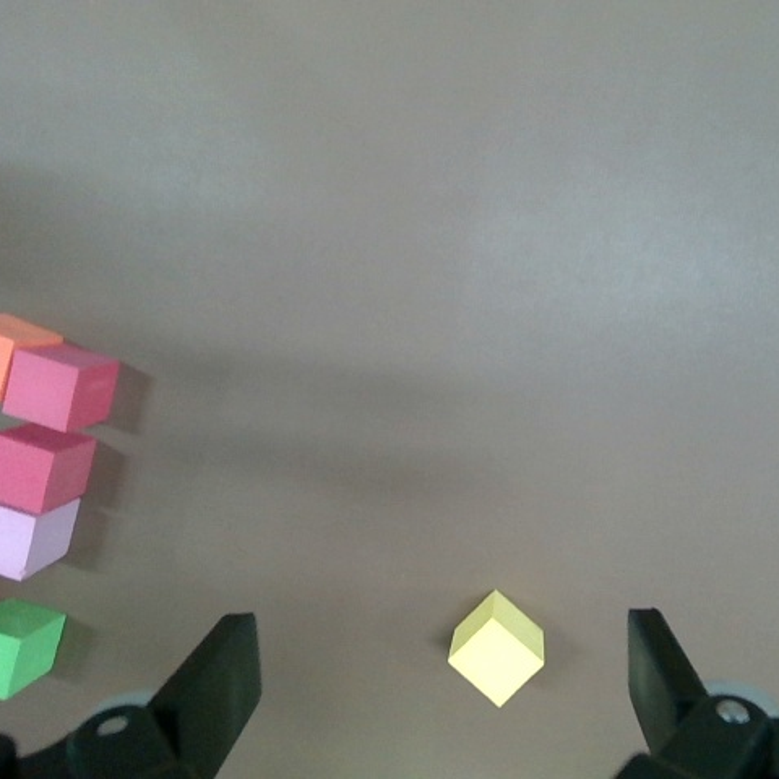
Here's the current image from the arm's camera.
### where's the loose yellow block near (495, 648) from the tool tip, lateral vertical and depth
right by 23 mm, then down by 211 mm, then forward by 369 mm

